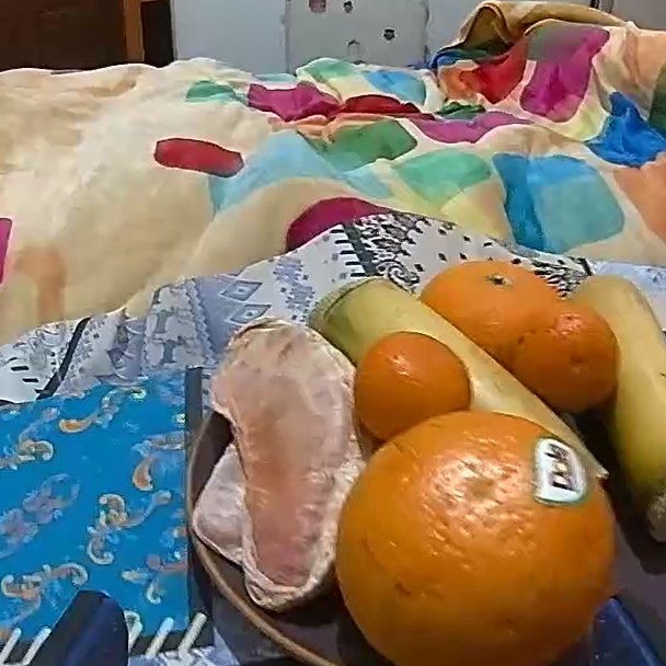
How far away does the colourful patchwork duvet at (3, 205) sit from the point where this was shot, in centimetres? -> 48.3 centimetres
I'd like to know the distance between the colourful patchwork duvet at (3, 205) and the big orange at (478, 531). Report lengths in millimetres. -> 515 millimetres
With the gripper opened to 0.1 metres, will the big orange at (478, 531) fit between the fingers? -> Yes
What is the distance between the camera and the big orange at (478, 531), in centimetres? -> 13.4 centimetres
